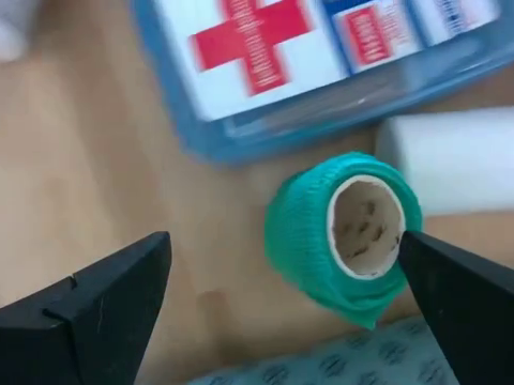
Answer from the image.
[request] From the jaws, how far left or right is the white bottle at (489, 159) (centimetres)? Return JSON. Count right as positive.
[reply] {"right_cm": 7.1}
[request] image from the wrist: is it up or down to get on the white bottle at (489, 159)
Return JSON.
[reply] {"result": "up"}
[request] In this picture, how far from the camera is the white bottle at (489, 159) (centimetres)? Return JSON.
[reply] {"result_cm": 12.3}
